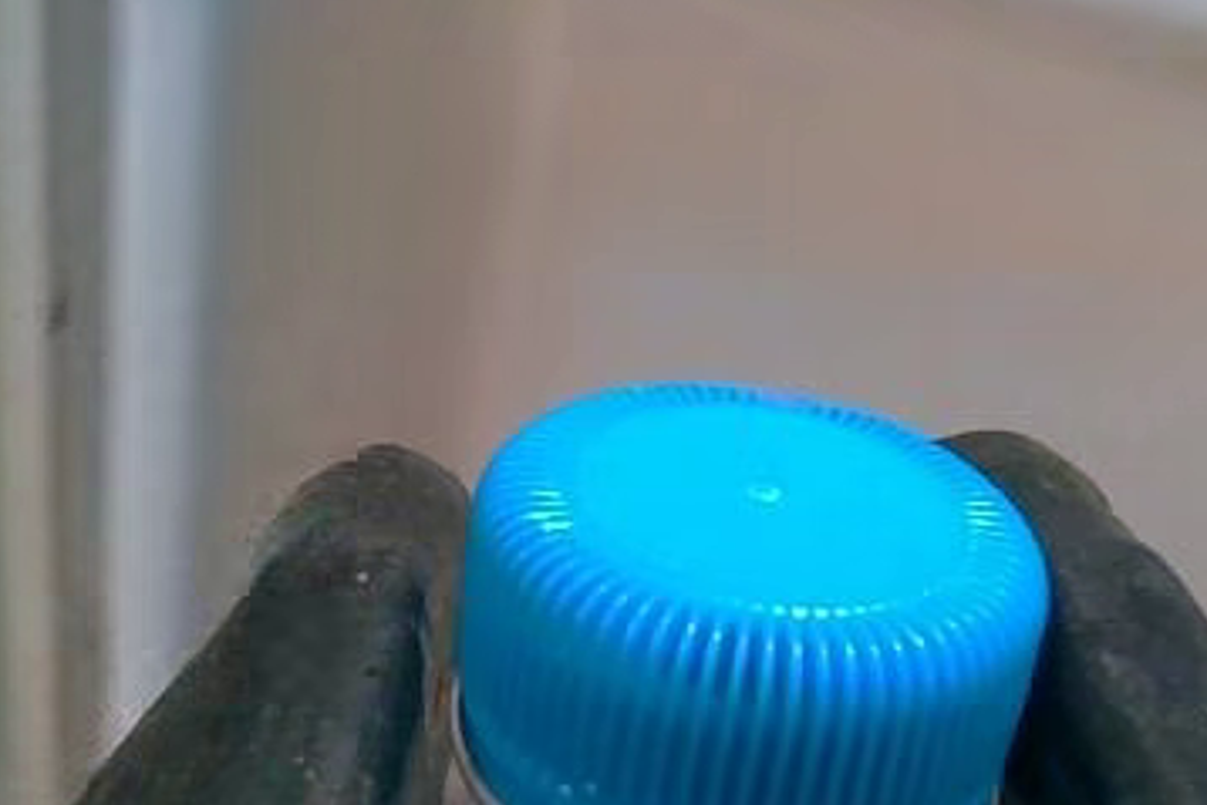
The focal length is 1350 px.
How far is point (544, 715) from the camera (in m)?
0.067
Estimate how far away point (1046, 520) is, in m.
0.078
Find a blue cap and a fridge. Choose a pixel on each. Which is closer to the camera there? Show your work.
Blue cap: at (756, 611), depth: about 6.3 cm
Fridge: at (75, 133), depth: about 24.4 cm
Compare the depths: 6.3 < 24.4
Closer: blue cap
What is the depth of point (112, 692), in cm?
30.0
